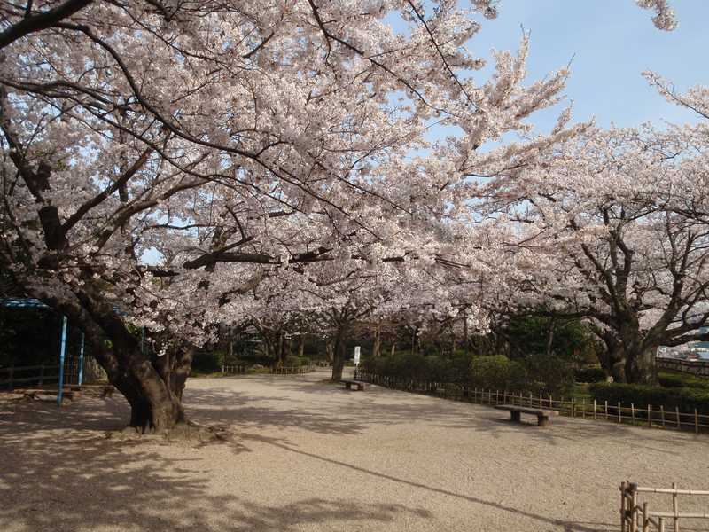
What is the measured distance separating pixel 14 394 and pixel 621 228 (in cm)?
1616

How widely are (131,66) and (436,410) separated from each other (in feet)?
38.1

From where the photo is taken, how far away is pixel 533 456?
27.5ft

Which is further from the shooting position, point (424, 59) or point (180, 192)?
point (180, 192)

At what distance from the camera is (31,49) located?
6145 millimetres

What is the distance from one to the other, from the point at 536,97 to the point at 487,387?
37.8 ft

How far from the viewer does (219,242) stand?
32.2 ft

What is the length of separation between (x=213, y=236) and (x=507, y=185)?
20.7ft

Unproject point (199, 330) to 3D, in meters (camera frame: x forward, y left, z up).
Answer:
(9.57, 2.85, -1.19)

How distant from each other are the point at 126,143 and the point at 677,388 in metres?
12.3

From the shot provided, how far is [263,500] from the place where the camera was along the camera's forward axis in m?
5.74

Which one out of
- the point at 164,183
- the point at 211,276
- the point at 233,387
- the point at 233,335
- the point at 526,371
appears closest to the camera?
the point at 164,183

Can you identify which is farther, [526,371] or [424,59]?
[526,371]

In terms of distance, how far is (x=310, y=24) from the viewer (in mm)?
4516

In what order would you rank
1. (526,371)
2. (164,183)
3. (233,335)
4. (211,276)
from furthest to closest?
(233,335)
(526,371)
(211,276)
(164,183)

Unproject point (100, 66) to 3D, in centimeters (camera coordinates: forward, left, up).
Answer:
(659, 323, 254)

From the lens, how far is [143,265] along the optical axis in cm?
891

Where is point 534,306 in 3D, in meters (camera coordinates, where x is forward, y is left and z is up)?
(17.28, -6.01, -1.34)

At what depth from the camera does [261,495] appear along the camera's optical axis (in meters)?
5.94

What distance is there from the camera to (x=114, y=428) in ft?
32.4

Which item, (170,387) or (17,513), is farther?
(170,387)

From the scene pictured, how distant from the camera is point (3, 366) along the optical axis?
51.5 ft

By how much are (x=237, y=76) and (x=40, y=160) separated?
4927 mm
